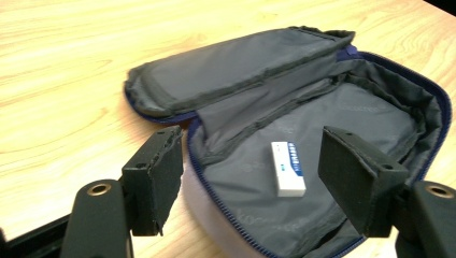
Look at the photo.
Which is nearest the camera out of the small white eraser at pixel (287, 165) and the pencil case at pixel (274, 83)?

The small white eraser

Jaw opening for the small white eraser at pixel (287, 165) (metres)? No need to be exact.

0.02 metres

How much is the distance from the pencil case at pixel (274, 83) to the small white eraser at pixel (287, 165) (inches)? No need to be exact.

3 inches

